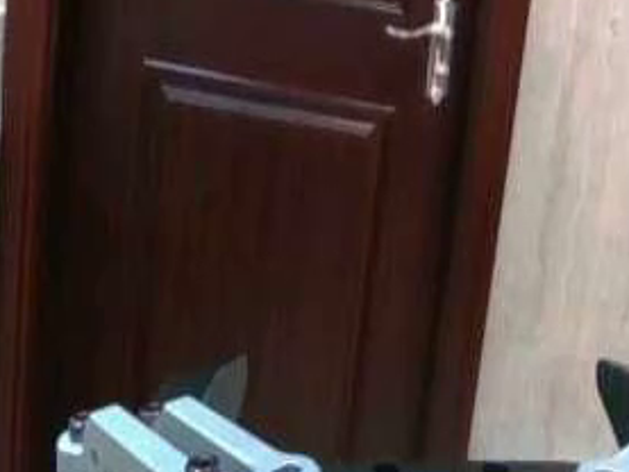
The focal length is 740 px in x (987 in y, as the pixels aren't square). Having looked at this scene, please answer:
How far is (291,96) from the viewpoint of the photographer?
1.241 metres

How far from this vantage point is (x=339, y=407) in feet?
4.410

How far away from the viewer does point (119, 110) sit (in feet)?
4.117

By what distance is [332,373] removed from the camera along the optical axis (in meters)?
1.332

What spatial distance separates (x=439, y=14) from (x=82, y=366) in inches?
30.22

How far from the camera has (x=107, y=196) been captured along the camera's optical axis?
1283 mm

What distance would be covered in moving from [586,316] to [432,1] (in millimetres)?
471

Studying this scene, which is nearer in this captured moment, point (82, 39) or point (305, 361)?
point (82, 39)

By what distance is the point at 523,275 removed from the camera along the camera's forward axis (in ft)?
3.900

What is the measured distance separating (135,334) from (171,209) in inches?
7.12

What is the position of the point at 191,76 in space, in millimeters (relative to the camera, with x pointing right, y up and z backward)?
(-202, 203, -1241)

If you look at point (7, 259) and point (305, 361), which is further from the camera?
point (305, 361)

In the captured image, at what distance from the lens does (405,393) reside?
52.48 inches

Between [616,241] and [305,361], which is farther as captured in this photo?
[305,361]

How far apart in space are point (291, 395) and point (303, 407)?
2.6 cm

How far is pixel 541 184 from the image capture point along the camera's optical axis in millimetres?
1161

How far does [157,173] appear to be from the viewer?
1.274m

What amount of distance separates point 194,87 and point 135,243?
0.228m

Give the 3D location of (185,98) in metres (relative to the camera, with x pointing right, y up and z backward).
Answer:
(-0.214, 0.175, -1.248)

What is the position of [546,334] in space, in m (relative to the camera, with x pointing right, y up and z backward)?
(0.385, -0.122, -1.205)

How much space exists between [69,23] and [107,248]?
0.956ft
